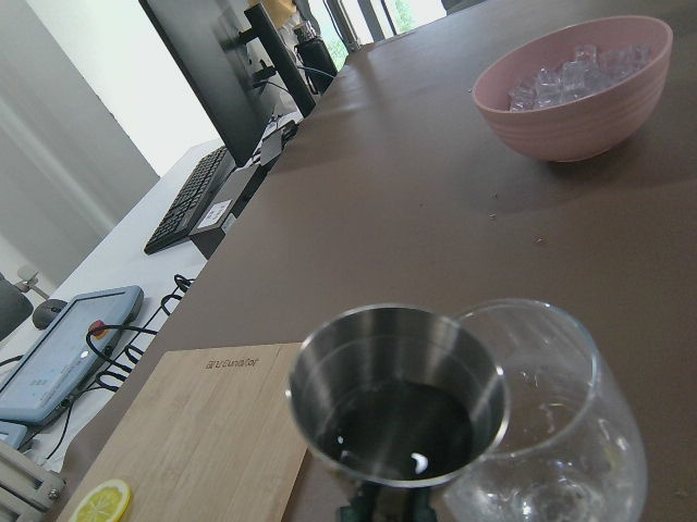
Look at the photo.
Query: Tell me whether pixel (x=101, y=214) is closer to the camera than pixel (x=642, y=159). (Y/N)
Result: N
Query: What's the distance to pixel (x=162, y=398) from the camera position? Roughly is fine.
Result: Close to 54cm.
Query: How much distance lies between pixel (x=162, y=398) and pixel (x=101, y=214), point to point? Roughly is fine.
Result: Looks like 211cm.
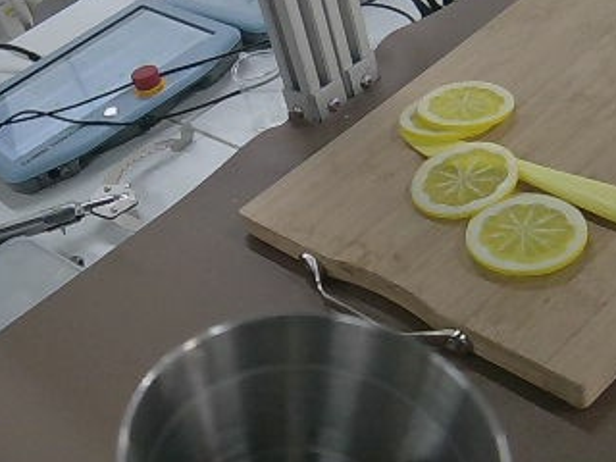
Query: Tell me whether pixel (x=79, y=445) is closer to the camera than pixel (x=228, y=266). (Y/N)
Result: Y
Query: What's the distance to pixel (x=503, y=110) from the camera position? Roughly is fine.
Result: Close to 55cm.
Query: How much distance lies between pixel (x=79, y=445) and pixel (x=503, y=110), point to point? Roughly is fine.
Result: Looks like 31cm.
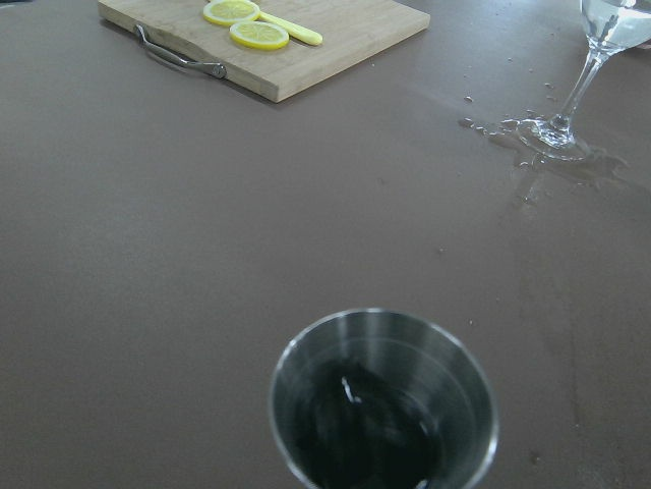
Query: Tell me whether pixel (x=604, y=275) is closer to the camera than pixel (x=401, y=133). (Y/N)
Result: Y
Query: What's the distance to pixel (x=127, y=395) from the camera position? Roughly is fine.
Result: Close to 21cm.
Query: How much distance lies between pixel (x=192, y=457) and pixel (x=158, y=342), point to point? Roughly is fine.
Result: Looks like 6cm.
